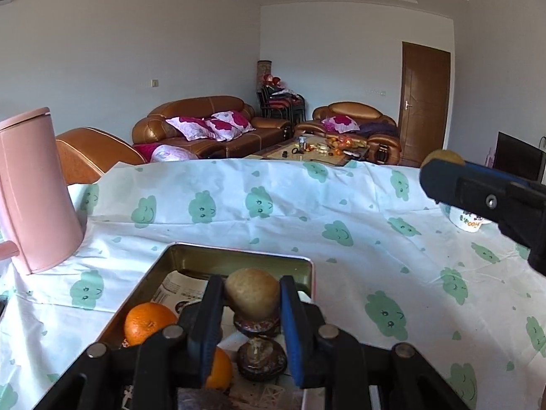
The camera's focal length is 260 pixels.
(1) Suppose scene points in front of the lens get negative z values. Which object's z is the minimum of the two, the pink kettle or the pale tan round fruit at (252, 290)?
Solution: The pink kettle
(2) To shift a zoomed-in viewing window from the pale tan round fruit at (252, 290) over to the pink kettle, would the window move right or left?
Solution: Left
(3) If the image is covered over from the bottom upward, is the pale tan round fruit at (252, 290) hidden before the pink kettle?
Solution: Yes
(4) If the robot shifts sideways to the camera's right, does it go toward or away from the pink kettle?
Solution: Away from
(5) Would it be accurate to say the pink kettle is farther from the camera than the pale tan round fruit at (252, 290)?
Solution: Yes
